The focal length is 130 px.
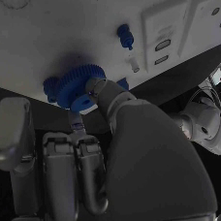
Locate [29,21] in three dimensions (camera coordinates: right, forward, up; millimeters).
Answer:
(-63, 84, 57)

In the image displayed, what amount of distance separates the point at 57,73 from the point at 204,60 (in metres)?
0.376

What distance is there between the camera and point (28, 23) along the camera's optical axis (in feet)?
0.278

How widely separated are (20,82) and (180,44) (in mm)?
237

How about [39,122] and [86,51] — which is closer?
[86,51]

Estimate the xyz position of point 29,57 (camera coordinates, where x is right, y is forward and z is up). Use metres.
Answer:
(-0.081, 0.113, 0.043)

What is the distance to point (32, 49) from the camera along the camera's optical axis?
107 millimetres

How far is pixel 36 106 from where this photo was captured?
0.204m

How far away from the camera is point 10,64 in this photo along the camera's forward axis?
108 mm

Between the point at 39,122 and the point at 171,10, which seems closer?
the point at 171,10

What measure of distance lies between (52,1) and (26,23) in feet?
0.084

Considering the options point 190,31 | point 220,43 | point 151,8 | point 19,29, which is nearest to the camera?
point 19,29

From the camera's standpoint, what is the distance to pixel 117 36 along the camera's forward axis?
14.1 centimetres

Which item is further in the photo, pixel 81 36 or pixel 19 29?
pixel 81 36

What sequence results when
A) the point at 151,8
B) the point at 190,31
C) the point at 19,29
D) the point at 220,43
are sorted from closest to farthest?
the point at 19,29
the point at 151,8
the point at 190,31
the point at 220,43

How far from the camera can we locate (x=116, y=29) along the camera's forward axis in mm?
131

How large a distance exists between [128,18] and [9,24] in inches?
4.25

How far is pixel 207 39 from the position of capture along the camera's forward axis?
195 mm

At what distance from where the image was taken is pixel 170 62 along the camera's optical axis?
23.9cm

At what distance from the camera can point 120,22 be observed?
124 mm

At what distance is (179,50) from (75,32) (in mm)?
183

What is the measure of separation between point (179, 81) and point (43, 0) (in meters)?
0.431

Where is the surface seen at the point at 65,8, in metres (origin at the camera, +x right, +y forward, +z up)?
(-0.035, 0.089, 0.065)
